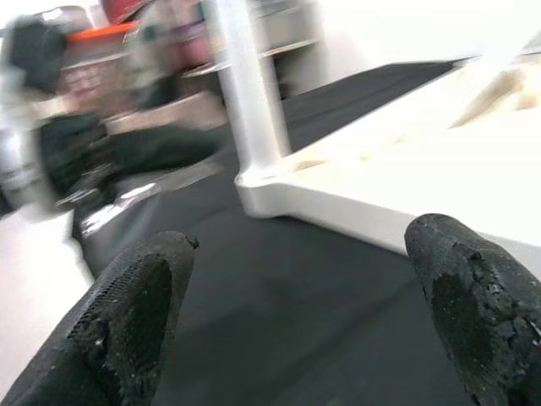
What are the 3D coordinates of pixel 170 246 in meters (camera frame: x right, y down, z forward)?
(-0.026, 0.012, 0.090)

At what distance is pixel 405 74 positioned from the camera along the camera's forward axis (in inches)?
30.31

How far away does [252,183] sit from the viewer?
33.9 centimetres

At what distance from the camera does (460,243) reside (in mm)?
76

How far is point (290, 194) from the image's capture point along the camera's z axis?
1.064ft

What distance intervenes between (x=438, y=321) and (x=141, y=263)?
72mm

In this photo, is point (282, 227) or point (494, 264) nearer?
point (494, 264)

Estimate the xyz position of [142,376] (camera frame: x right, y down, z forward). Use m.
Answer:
(-0.026, 0.035, 0.068)

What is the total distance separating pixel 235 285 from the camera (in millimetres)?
260

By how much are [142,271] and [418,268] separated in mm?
71

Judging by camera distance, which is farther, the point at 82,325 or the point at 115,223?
the point at 115,223

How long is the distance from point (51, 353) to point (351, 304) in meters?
0.192

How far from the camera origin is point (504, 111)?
1.306ft

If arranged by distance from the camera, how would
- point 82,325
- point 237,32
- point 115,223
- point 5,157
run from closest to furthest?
point 82,325 → point 5,157 → point 237,32 → point 115,223

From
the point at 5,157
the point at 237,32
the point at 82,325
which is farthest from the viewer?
the point at 237,32

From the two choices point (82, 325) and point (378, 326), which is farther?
point (378, 326)

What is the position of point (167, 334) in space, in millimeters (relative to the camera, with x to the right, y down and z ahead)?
(-24, 31, 79)

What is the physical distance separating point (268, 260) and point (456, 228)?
204 millimetres

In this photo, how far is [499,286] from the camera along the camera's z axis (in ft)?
0.209

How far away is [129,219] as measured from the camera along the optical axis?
389mm

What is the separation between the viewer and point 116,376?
0.202 ft

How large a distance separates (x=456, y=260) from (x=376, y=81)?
0.764m

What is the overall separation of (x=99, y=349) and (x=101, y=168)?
176 millimetres
